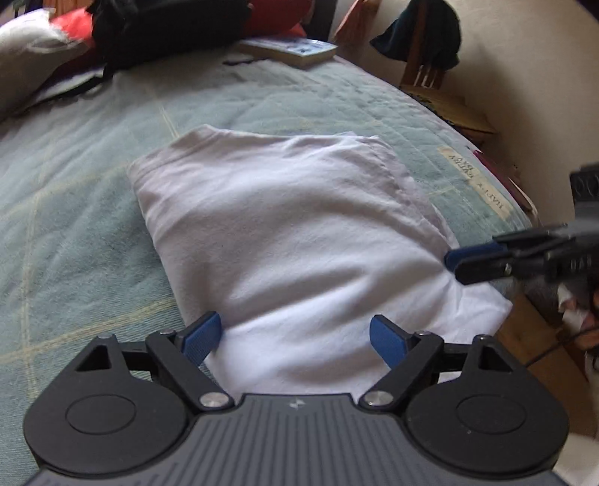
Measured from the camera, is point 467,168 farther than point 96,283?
Yes
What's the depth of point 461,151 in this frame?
Approximately 42.5 cm
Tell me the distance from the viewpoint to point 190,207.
Approximately 16.7 cm
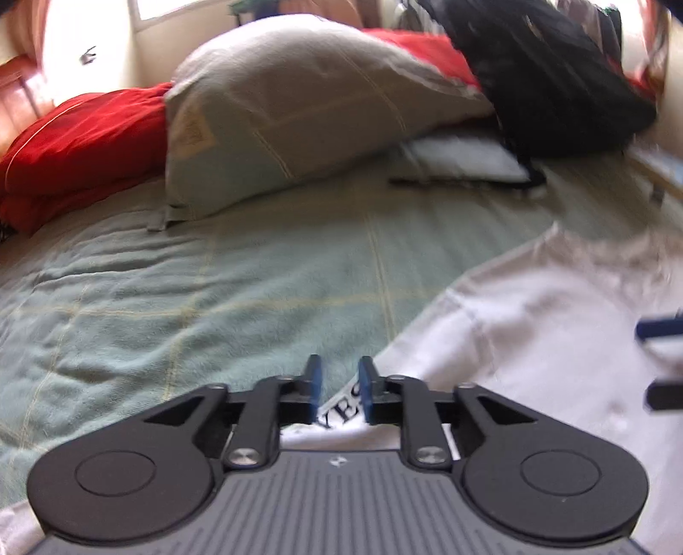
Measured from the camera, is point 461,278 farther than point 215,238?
No
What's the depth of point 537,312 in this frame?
Approximately 19.9 cm
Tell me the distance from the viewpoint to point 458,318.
Approximately 20.2 cm
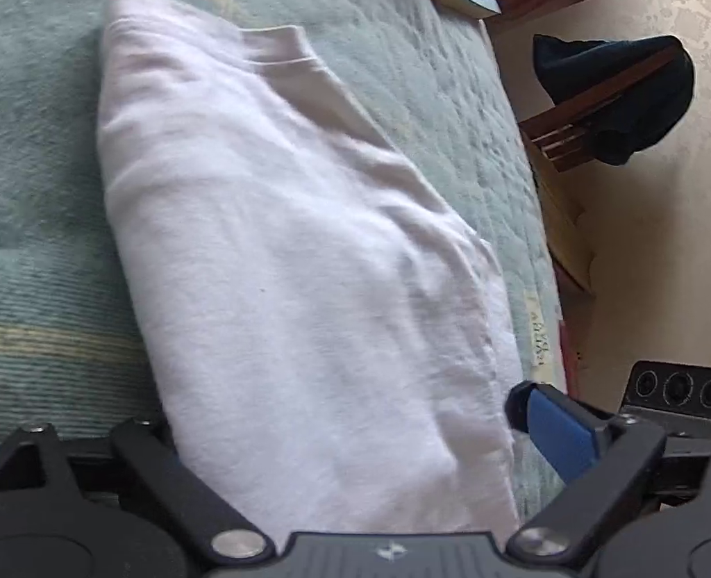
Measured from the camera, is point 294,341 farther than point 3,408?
Yes
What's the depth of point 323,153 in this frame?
Approximately 20.4 cm
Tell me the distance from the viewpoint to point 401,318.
Approximately 20.9 cm
